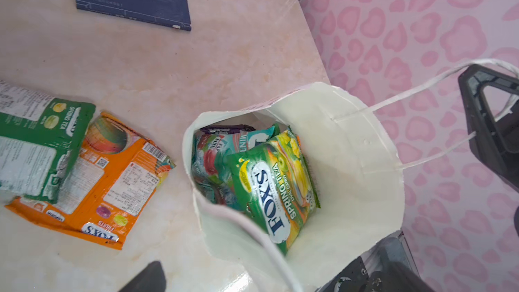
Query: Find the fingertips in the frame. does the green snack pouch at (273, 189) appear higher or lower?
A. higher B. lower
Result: A.
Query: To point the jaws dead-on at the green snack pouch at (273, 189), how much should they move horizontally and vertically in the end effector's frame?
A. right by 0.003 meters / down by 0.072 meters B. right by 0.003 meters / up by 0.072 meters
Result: A.
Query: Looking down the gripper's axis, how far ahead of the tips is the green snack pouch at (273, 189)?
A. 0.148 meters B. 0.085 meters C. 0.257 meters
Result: A.
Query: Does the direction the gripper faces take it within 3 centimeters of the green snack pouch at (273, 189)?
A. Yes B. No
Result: B.
